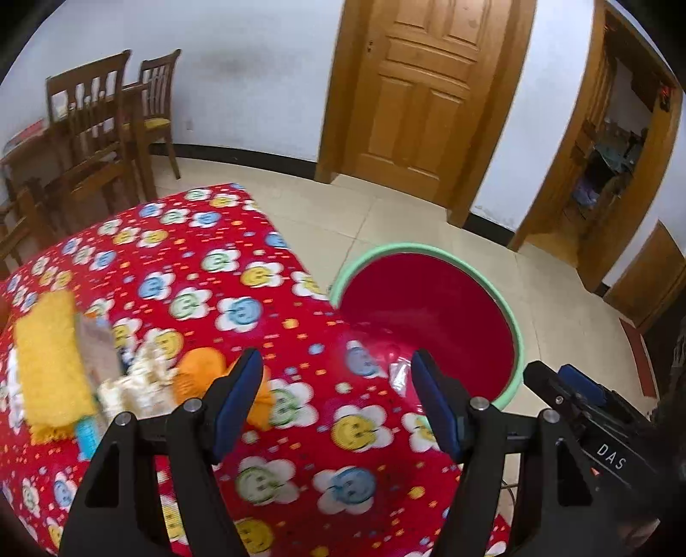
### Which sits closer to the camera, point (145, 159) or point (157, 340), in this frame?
Point (157, 340)

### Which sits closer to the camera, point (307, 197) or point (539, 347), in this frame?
Point (539, 347)

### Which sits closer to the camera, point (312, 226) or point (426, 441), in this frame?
Point (426, 441)

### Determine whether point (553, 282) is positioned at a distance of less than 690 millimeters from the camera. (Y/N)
N

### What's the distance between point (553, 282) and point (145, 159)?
2566 millimeters

